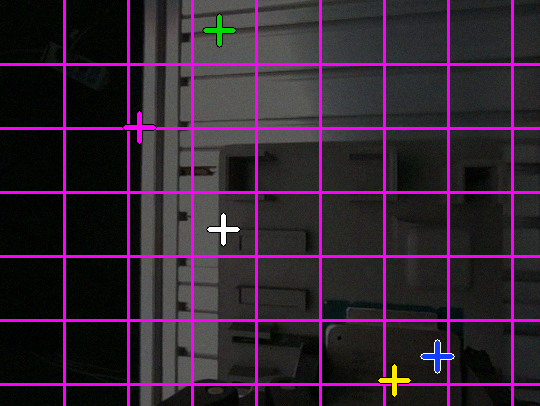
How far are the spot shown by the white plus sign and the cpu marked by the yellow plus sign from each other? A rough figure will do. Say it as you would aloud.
nine inches

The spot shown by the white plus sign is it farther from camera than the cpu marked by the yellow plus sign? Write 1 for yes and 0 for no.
1

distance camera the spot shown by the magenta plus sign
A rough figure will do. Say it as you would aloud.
forty-nine inches

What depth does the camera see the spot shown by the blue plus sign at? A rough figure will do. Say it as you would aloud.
six inches

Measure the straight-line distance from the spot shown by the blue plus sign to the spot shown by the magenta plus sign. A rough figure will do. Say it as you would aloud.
forty-seven inches

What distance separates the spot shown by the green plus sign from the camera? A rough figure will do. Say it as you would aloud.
fifteen inches

